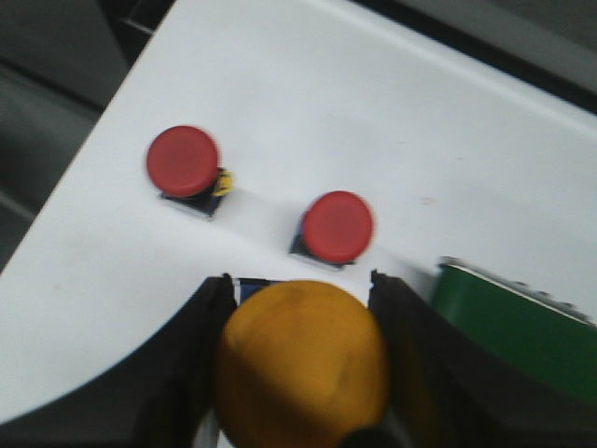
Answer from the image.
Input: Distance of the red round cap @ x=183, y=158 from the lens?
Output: 23.8 cm.
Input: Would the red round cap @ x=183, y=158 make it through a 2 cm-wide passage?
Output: No.
